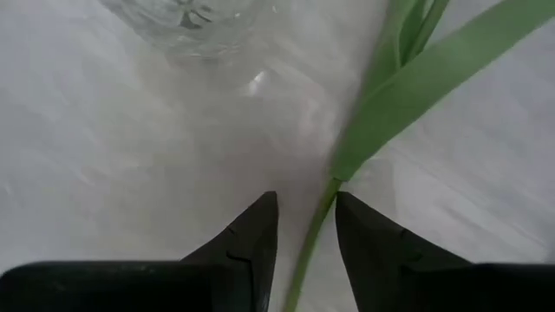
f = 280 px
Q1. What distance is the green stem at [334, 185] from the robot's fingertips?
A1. 1.3 centimetres

